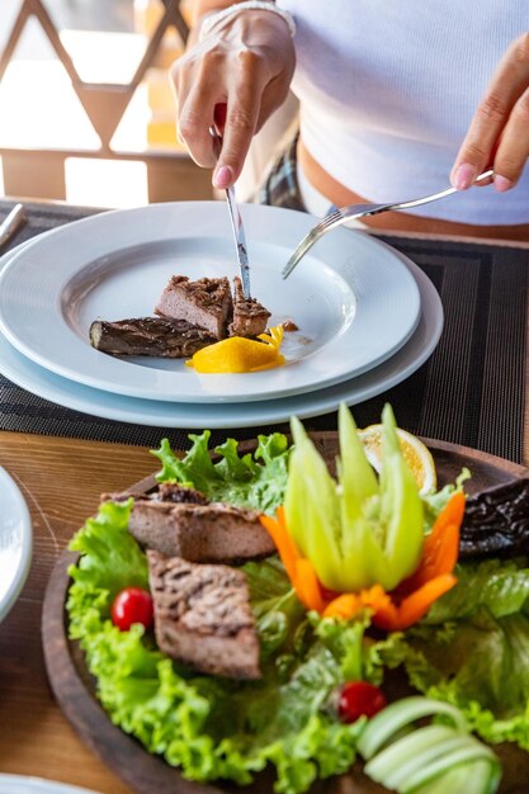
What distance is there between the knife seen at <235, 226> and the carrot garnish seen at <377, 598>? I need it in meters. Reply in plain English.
The 3D distance between the knife seen at <235, 226> and the carrot garnish seen at <377, 598> comes to 0.484 meters.
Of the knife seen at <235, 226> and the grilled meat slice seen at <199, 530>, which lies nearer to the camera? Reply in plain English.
Of the grilled meat slice seen at <199, 530> and the knife seen at <235, 226>, the one nearer the lens is the grilled meat slice.
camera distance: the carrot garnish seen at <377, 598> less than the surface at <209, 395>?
yep
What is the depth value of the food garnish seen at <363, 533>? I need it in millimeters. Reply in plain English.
The z-distance from the camera to the food garnish seen at <363, 533> is 670 millimeters.
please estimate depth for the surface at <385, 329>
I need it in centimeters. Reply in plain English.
Looking through the camera, the surface at <385, 329> is about 98.5 centimeters away.
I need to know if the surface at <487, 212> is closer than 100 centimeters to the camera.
nope
